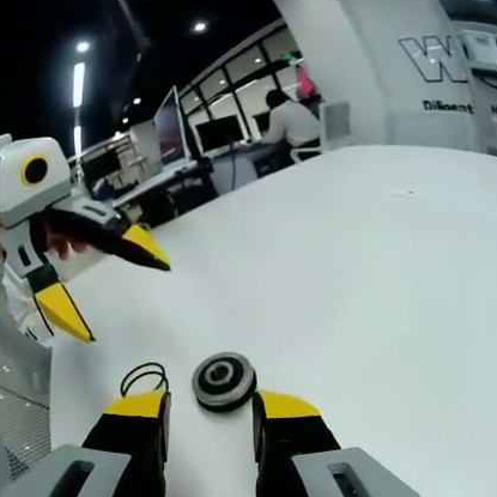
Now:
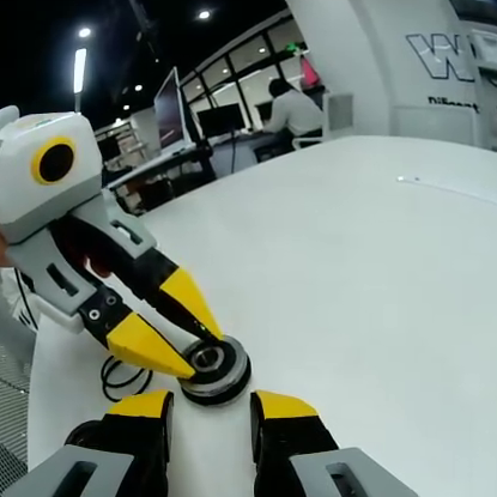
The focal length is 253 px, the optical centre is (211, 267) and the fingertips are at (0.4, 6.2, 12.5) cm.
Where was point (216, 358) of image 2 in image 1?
[226, 373]
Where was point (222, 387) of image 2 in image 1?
[231, 397]
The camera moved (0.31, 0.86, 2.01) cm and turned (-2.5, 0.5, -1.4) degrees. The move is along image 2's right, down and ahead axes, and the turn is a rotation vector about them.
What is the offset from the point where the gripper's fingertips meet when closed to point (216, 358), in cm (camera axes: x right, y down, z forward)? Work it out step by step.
Match in image 1: (226, 373)
Lens distortion: small
Corrected for the turn = (226, 373) rotated by (2.5, -0.5, 1.4) degrees = (221, 361)
Disparity in x = 221 - 216 = 5 px, too small to triangulate
Depth: about 13.3 cm
Right of the camera: about 0.3 cm
Down from the camera: about 5.0 cm
Offset = (right, down, depth) - fingertips = (0.3, 5.0, 13.3) - (0.4, 6.2, 12.5) = (-0.1, -1.2, 0.8) cm
Would closing now pinch that exact spot? maybe
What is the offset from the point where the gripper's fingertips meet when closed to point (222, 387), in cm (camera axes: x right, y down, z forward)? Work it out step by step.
Match in image 1: (231, 397)
Lens distortion: too large to triangulate
Depth: about 12.0 cm
Right of the camera: about 0.6 cm
Down from the camera: about 6.1 cm
Offset = (right, down, depth) - fingertips = (0.6, 6.1, 12.0) - (0.4, 6.2, 12.5) = (0.2, -0.1, -0.5) cm
Would closing now pinch that exact spot? yes
